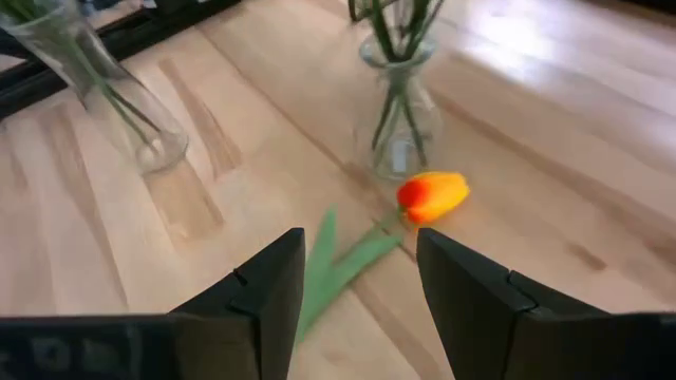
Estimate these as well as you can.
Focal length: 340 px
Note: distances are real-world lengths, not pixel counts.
distance from the spot at [547, 154] to the spot at [261, 268] is roughly 10.1 in
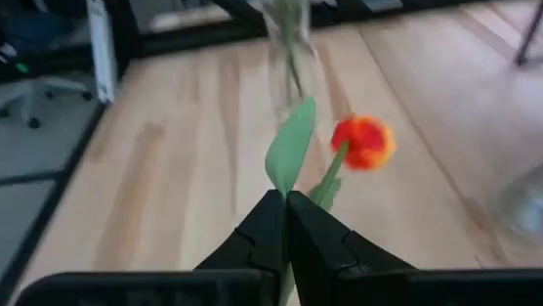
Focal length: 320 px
distance from the spot at [110, 65] to the spot at [540, 79] is roughly 21.4 in
